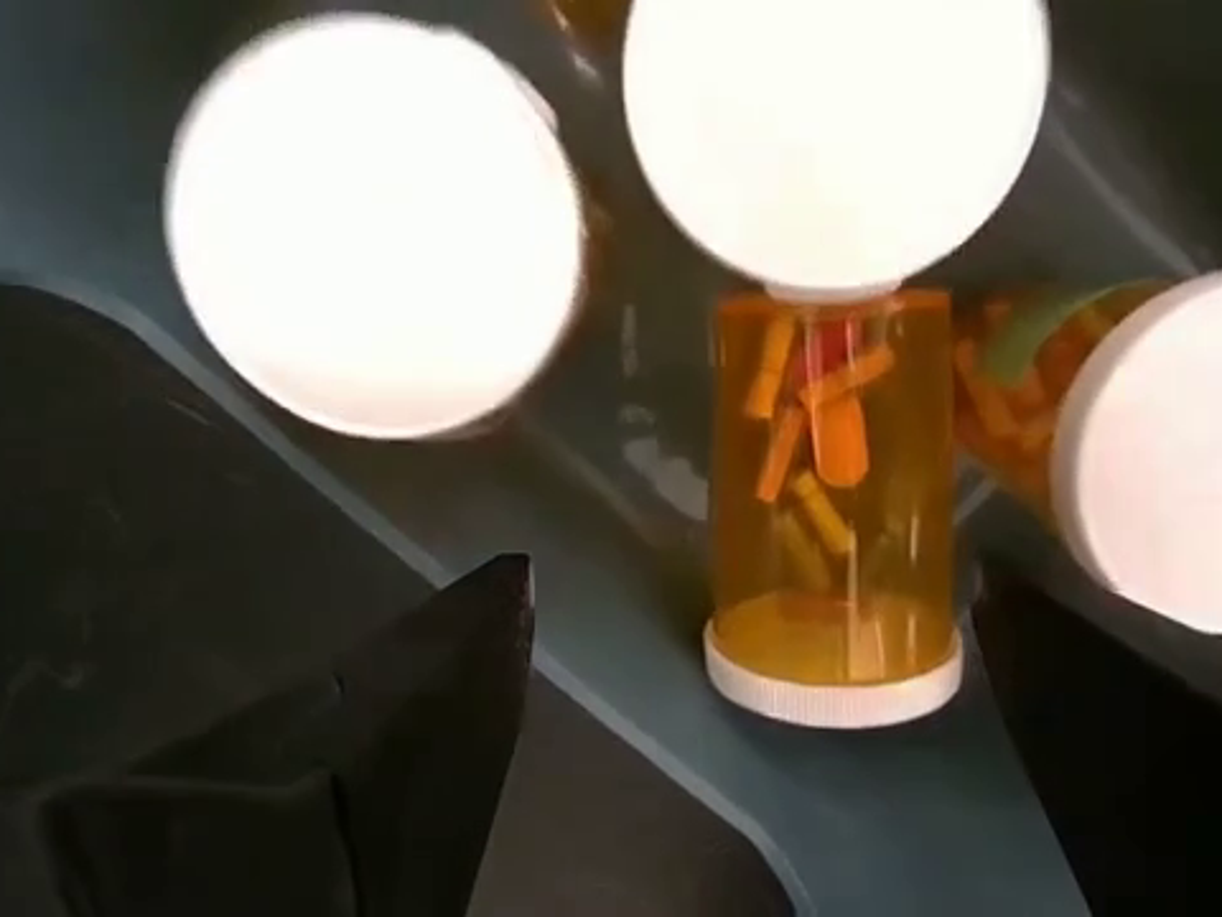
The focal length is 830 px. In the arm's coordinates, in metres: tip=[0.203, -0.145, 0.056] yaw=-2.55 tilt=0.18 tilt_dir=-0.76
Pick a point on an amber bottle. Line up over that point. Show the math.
Amber bottle: pixel (831, 485)
Spot straight below the gripper: (763, 529)
Error right in the picture ≈ 0.011 m
Error up in the picture ≈ 0.008 m
Picture right, in the arm's axes = (cos(yaw), sin(yaw)) = (cos(-2.55), sin(-2.55)) = (-0.830, -0.558)
Picture up, in the arm's axes = (-sin(yaw), cos(yaw)) = (0.558, -0.830)
Move = error right · picture right + error up · picture up = 0.011 · (-0.830, -0.558) + 0.008 · (0.558, -0.830) = (-0.005, -0.013) m
New position = tip + move = (0.203, -0.145) + (-0.005, -0.013) = (0.198, -0.158) m
Length of the move = √((-0.005)² + (-0.013)²) = 0.014 m
Already lined up (within 0.02 m)? 0.014 < 0.02, so yes
